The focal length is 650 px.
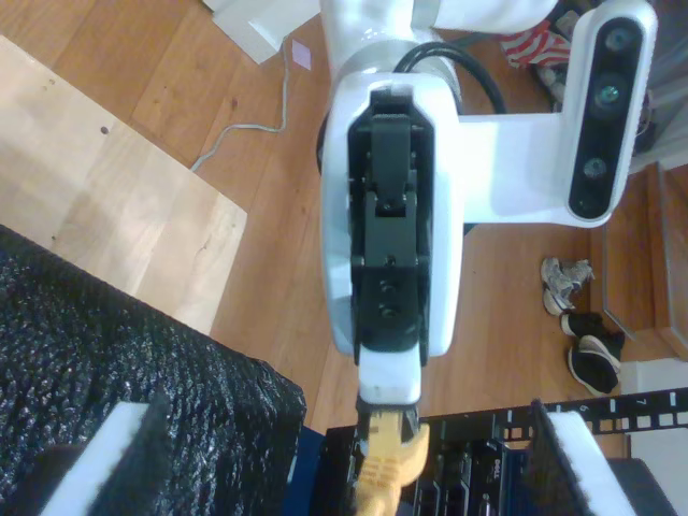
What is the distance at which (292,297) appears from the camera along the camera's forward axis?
1.803m

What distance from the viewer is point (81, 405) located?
18.26 inches

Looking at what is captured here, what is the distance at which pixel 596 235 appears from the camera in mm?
2878

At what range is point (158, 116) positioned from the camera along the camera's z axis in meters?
1.636

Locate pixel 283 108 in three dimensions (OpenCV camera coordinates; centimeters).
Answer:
(-20.5, -44.3, 196.5)

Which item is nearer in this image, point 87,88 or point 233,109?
point 87,88

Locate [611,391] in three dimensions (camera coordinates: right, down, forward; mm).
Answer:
(1047, 550, 2666)

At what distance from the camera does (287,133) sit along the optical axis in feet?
6.396

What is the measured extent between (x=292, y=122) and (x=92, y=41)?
2.024 feet

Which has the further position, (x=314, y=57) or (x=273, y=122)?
(x=314, y=57)

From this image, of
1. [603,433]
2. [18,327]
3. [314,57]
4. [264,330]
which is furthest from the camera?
[314,57]

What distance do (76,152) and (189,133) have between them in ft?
3.649

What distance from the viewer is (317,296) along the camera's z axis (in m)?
1.874

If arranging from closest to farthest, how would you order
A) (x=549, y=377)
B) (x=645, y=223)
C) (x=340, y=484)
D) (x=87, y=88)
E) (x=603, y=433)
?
(x=603, y=433) < (x=340, y=484) < (x=87, y=88) < (x=549, y=377) < (x=645, y=223)

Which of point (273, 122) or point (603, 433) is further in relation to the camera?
point (273, 122)

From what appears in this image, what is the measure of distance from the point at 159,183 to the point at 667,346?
2.564 meters

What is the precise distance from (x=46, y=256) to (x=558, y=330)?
257.7cm

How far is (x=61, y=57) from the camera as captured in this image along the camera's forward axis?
1474mm

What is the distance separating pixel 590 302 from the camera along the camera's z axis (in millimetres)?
2762

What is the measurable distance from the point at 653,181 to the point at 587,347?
3.032 ft

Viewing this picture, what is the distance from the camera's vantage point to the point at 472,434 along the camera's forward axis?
0.209 meters

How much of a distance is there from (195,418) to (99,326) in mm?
109

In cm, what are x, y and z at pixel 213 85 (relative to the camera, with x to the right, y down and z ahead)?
(-37.8, -46.5, 179.4)
